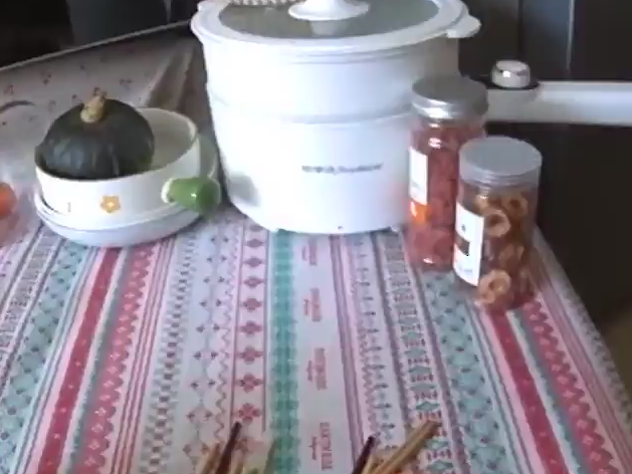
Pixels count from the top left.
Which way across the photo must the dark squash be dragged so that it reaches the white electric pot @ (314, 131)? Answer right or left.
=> Right.
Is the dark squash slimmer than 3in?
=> Nope.
